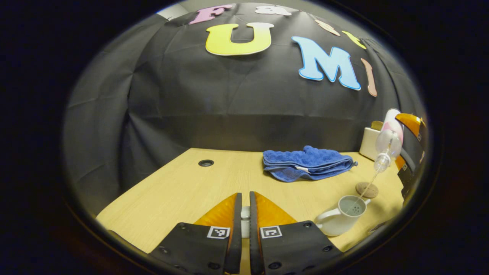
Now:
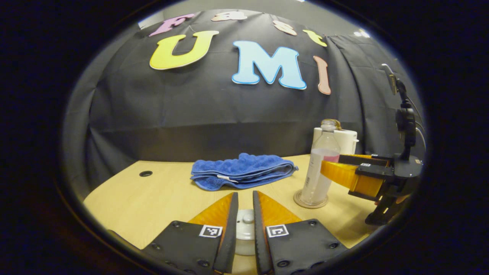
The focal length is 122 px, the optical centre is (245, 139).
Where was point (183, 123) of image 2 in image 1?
[251, 112]
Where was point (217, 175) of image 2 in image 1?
[296, 167]
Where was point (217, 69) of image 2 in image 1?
[282, 61]
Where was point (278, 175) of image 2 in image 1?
[341, 168]
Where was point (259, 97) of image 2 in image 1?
[323, 93]
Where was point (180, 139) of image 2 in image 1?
[247, 128]
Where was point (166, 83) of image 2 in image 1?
[229, 69]
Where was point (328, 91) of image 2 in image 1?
[375, 94]
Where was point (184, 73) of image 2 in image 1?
[249, 62]
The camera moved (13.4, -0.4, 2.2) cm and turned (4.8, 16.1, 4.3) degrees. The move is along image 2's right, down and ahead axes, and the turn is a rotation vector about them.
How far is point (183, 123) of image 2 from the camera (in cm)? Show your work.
Match in image 1: (251, 112)
Lens distortion: too large to triangulate
Depth ~ 44.7 cm
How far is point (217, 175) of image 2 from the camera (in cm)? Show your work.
Match in image 1: (296, 167)
Lens distortion: too large to triangulate
Depth ~ 31.7 cm
